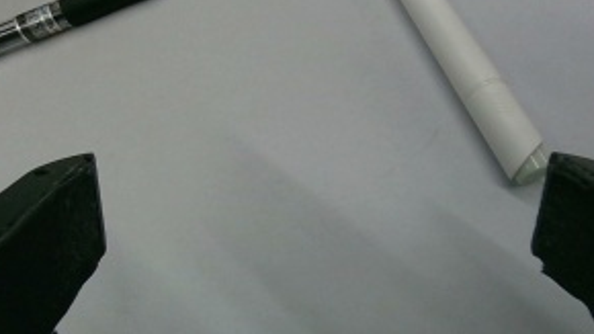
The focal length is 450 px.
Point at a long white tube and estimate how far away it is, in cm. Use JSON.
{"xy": [504, 123], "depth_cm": 12.3}
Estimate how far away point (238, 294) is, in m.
0.123
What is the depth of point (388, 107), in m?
0.144
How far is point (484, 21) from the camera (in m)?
0.155
